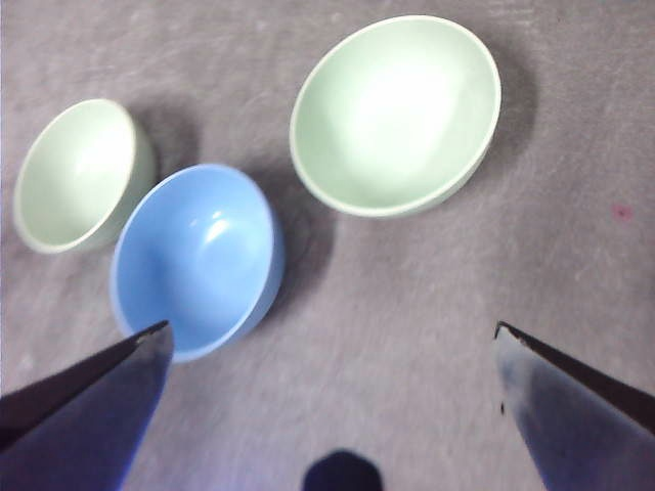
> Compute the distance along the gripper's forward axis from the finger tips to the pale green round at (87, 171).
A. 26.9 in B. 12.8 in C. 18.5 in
B. 12.8 in
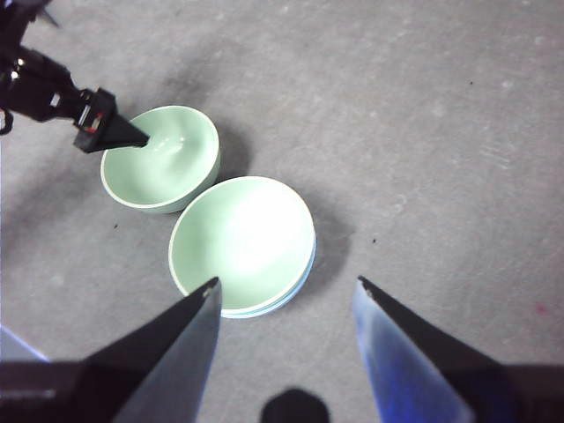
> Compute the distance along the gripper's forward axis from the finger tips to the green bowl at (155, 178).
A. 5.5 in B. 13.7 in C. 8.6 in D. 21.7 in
B. 13.7 in
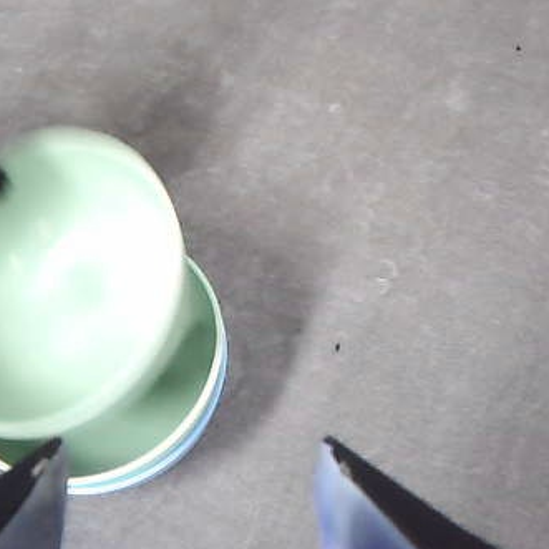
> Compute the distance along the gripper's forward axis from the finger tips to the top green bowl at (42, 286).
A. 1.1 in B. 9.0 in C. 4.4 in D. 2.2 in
B. 9.0 in
